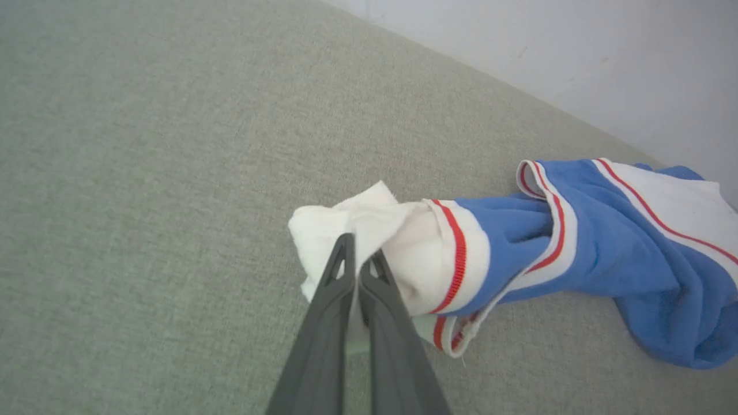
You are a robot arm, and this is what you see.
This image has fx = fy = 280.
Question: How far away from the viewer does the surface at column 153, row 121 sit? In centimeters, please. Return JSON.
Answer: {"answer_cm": 16.5}

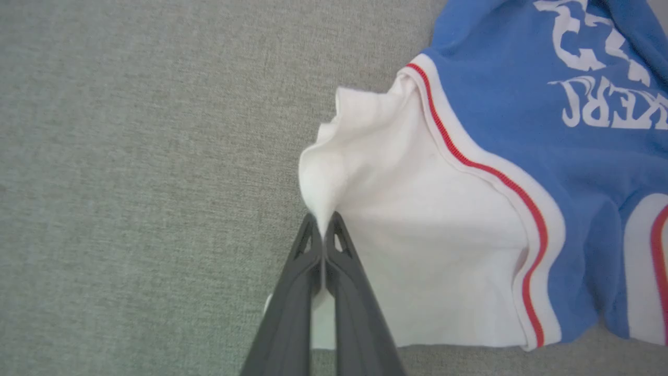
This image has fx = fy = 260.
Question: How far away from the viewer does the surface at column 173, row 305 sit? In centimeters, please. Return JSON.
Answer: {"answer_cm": 10.5}

